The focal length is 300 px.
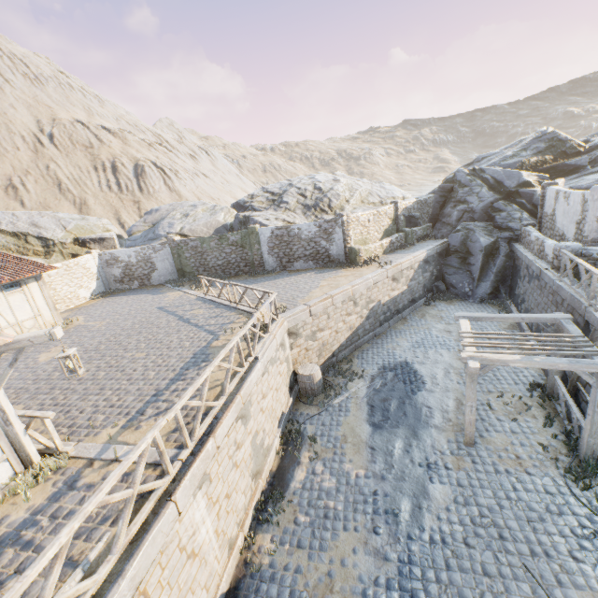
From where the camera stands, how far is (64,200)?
40094 mm

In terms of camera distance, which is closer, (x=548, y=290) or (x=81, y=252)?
(x=548, y=290)

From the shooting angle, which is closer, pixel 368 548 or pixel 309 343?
pixel 368 548

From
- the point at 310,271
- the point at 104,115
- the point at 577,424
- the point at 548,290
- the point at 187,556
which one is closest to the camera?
the point at 187,556

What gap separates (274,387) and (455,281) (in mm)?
15224

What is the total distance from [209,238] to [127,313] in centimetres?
739

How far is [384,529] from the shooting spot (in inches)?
285

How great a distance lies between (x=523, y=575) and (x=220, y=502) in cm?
643

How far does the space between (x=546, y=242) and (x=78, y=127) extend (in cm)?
6687

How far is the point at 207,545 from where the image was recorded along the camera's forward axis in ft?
20.1

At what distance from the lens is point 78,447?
6707 mm

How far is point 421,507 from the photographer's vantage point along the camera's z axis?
7582 mm

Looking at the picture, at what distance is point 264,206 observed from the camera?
2700 centimetres

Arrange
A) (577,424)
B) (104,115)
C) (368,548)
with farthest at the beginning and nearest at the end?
(104,115) → (577,424) → (368,548)

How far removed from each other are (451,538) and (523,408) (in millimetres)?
5526

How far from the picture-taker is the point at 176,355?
34.5 feet

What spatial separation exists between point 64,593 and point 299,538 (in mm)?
5248

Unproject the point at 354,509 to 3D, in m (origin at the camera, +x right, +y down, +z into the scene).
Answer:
(1.45, 5.49, 7.79)

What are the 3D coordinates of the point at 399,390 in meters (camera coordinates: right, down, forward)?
(4.03, 3.65, 11.98)

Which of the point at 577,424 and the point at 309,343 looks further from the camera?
the point at 309,343

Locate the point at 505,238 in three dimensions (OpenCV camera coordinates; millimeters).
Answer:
(12662, -3704, 18375)

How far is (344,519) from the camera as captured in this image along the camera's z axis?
7613mm

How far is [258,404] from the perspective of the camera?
905 cm
